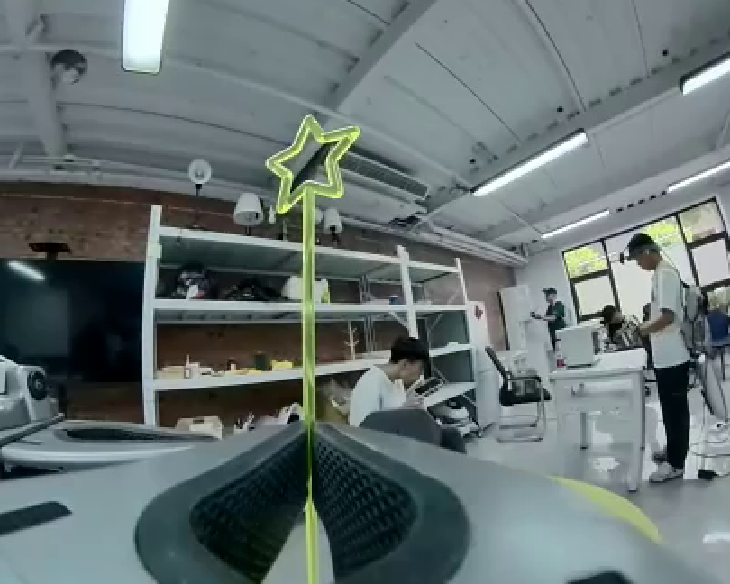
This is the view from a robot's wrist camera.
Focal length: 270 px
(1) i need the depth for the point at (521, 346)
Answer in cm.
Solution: The point at (521, 346) sits about 545.5 centimetres away.
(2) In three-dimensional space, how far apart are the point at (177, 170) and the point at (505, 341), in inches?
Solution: It comes to 252.6 inches.
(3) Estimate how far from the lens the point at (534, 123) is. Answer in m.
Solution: I'd say 2.406 metres.
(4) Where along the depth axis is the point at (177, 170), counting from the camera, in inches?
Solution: I'd say 86.4 inches.
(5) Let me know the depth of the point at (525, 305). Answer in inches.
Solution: Close to 224.7 inches.
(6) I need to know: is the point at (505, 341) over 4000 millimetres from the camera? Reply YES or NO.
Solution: YES
